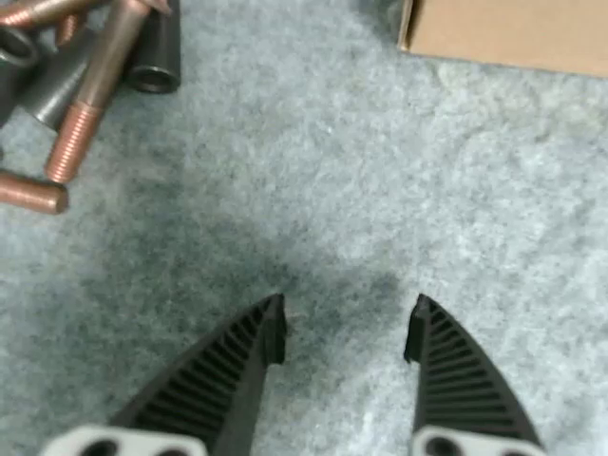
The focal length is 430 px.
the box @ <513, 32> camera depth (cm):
12.4
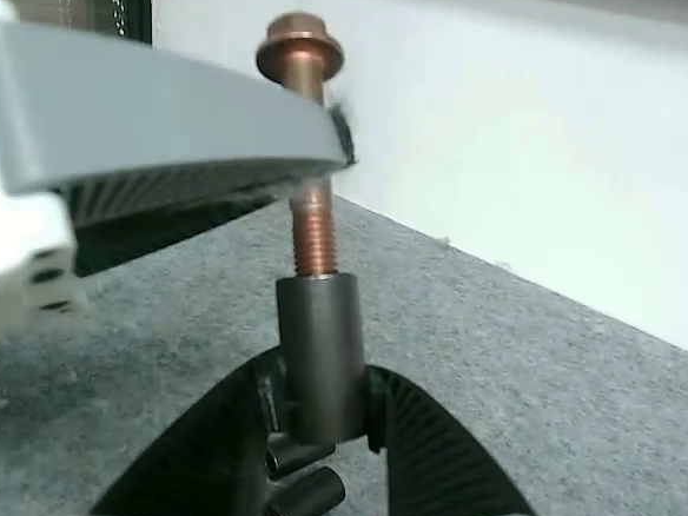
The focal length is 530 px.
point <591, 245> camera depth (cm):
44.0
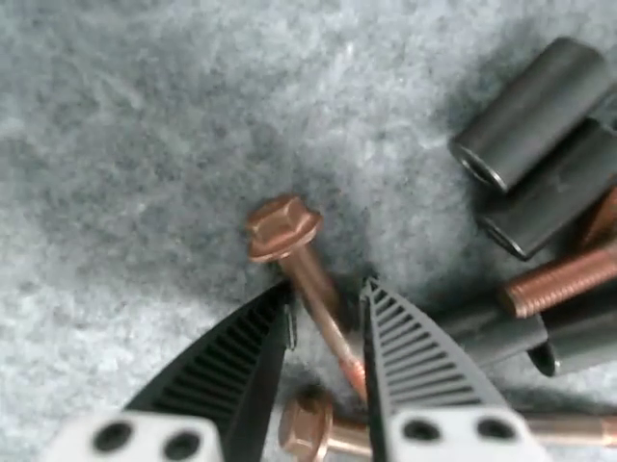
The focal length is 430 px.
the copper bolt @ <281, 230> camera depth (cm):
11.2
